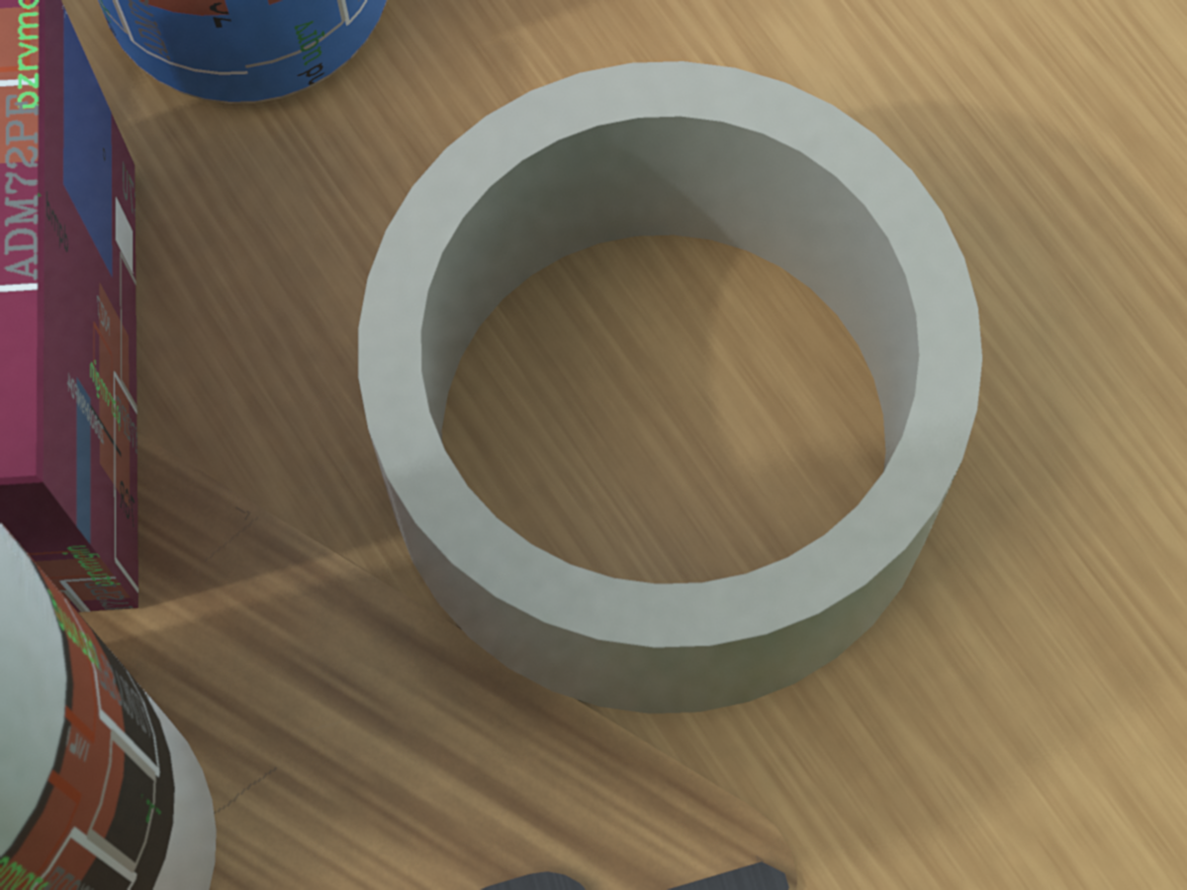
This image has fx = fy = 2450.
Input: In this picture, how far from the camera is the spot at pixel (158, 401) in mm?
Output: 422mm
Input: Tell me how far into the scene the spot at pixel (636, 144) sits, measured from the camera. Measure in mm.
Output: 394mm
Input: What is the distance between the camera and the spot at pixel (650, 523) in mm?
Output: 415mm
